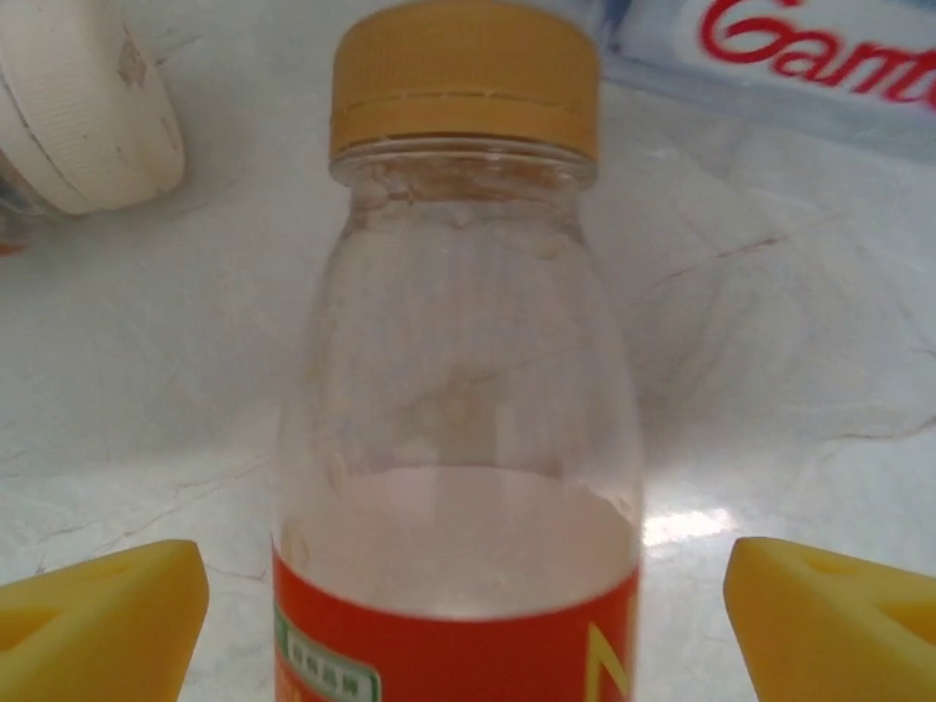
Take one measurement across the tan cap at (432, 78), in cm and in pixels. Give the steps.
Actual size: about 3.6 cm
Opposite edges: (334, 78), (599, 80)
Size in the image = sqrt((599 - 334)^2 + (80 - 78)^2) = 265 px
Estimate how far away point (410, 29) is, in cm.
7.0
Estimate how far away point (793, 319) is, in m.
0.117
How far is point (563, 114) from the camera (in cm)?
7.4
